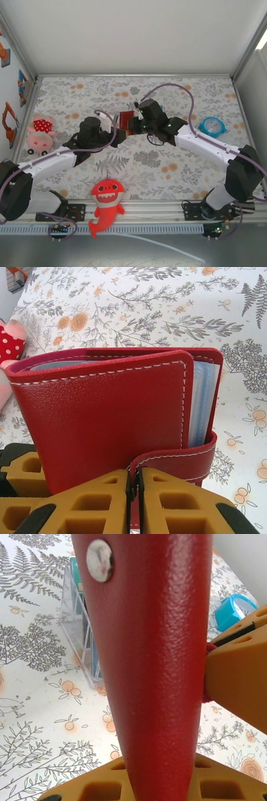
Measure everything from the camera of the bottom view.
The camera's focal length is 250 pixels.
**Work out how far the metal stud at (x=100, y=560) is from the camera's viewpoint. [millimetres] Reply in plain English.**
Looking through the camera, the metal stud at (x=100, y=560) is about 42 mm away.

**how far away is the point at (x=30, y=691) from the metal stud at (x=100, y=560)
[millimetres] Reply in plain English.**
Straight-line distance, the metal stud at (x=100, y=560) to the point at (x=30, y=691): 225 mm.

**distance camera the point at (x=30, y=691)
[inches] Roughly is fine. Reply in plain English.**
Looking through the camera, the point at (x=30, y=691) is about 10 in away.

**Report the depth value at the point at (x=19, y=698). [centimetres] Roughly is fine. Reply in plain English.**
The point at (x=19, y=698) is at a depth of 24 cm.

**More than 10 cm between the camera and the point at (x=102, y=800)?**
No

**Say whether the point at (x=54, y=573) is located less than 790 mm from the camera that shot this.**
Yes

